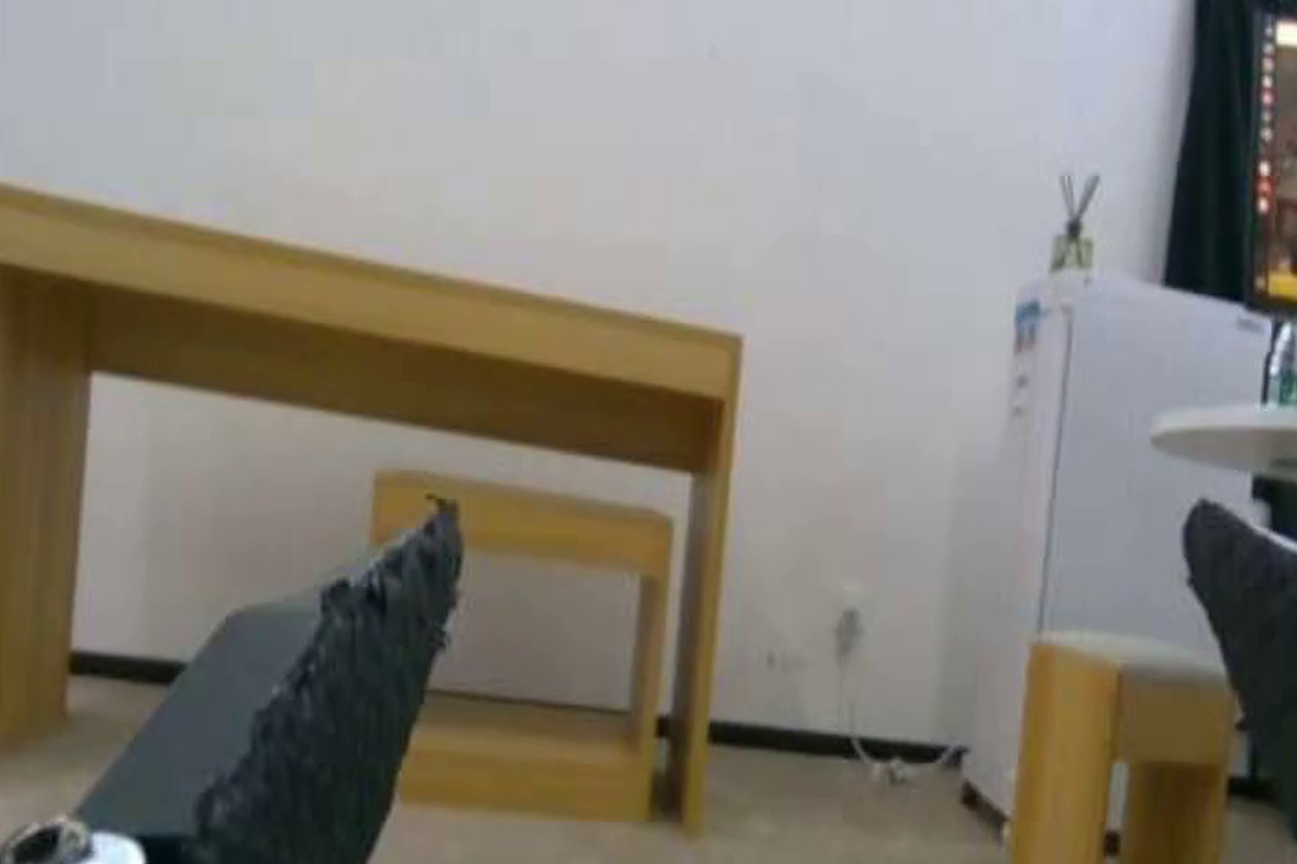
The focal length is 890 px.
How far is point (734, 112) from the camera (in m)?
2.328
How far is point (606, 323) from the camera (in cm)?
168.9
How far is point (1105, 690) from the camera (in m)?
1.625
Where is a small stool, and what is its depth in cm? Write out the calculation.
Position in the image: (1112, 696)
Edge pixels: (1016, 778), (1224, 799)
Size in the image = sqrt((1224 - 1016)^2 + (799 - 778)^2) = 209 px
True size: about 39.7 cm
Depth = focal length * true size / size in the image = 890 * 39.7 / 209 = 169.1 cm
